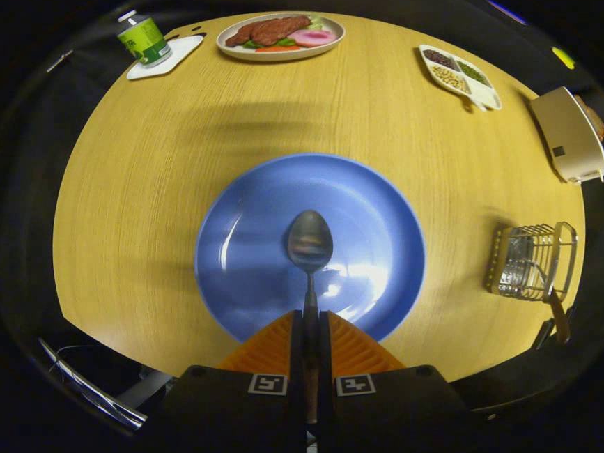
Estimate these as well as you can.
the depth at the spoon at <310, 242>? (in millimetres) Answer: Depth: 190 millimetres.
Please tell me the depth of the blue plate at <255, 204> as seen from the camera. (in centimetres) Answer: Approximately 20.6 centimetres.
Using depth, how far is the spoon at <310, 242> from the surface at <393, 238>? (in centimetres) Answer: That's roughly 8.0 centimetres.
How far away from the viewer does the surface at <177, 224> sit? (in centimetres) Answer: Around 21.7 centimetres.
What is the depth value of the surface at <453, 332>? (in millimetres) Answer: It's roughly 204 millimetres from the lens.
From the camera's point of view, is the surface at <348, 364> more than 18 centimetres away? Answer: no
